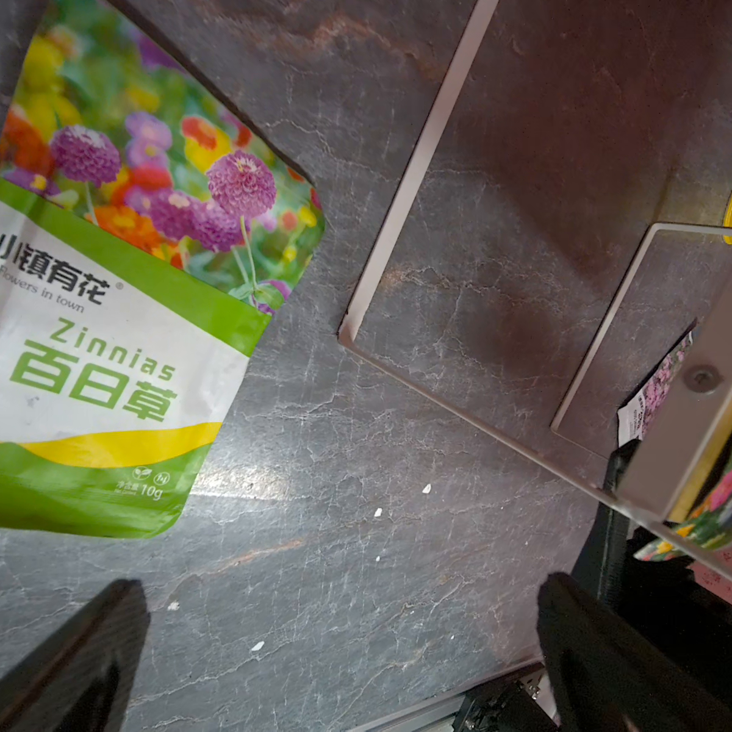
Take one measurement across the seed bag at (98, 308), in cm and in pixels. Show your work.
Actual size: about 17.4 cm
Endpoints: (0, 525), (201, 84)
Size in the image = sqrt((201 - 0)^2 + (525 - 84)^2) = 485 px
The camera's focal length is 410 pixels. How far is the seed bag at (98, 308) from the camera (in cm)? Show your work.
Depth = focal length * actual size / size in the image = 410 * 17.4 / 485 = 14.7 cm
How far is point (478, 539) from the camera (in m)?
0.397
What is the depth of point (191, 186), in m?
0.162
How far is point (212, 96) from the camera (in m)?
0.154
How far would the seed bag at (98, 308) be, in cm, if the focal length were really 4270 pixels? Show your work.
Depth = focal length * actual size / size in the image = 4270 * 17.4 / 485 = 153.2 cm
